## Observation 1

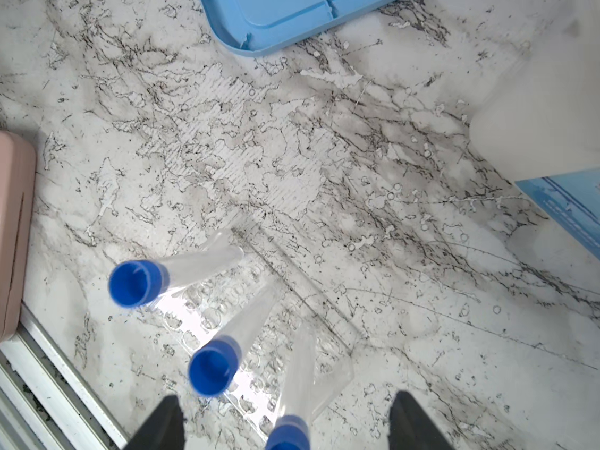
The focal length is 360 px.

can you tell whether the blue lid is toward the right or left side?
left

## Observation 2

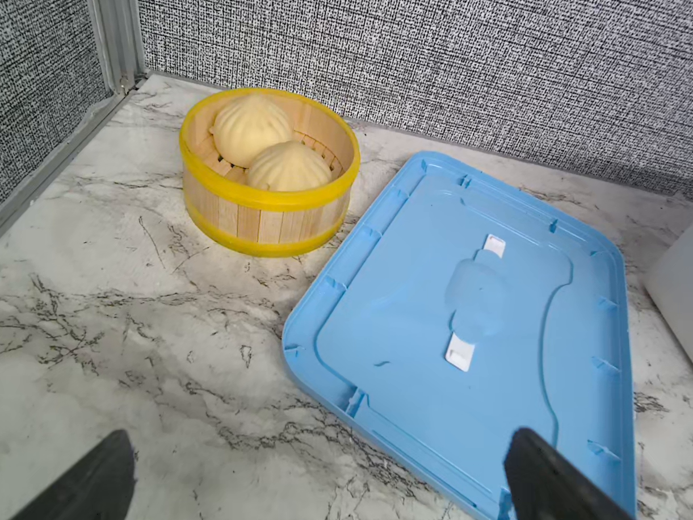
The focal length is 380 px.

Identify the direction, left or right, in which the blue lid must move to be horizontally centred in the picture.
left

